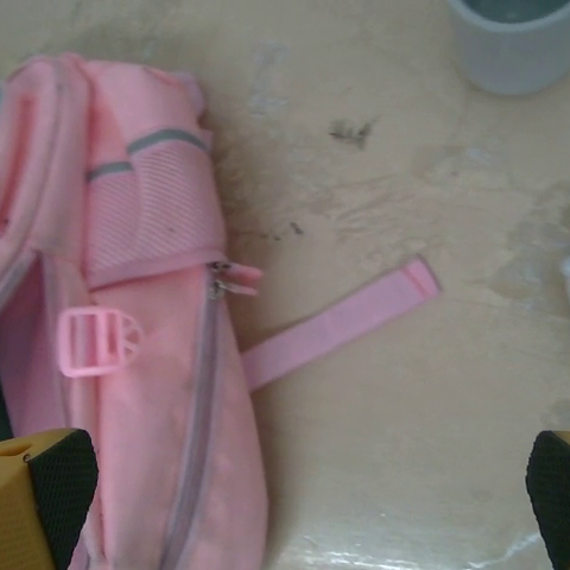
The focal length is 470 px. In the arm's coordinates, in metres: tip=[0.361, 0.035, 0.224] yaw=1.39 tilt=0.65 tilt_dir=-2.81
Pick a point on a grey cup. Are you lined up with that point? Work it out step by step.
Grey cup: pixel (518, 40)
Going straight down, the gripper lands at: (433, 373)
Offset right in the picture ≈ 0.054 m
Offset up in the picture ≈ 0.162 m
Picture right, in the arm's axes = (cos(yaw), sin(yaw)) = (cos(1.39), sin(1.39)) = (0.180, 0.984)
Picture up, in the arm's axes = (-sin(yaw), cos(yaw)) = (-0.984, 0.180)
Move = offset right × picture right + offset up × picture up = 0.054 × (0.180, 0.984) + 0.162 × (-0.984, 0.180) = (-0.150, 0.082) m
New position = tip + move = (0.361, 0.035) + (-0.150, 0.082) = (0.211, 0.117) m
Distance to move = √((-0.150)² + 0.082²) = 0.171 m
Lined up (within 0.02 m)? 0.171 ≥ 0.02, so no
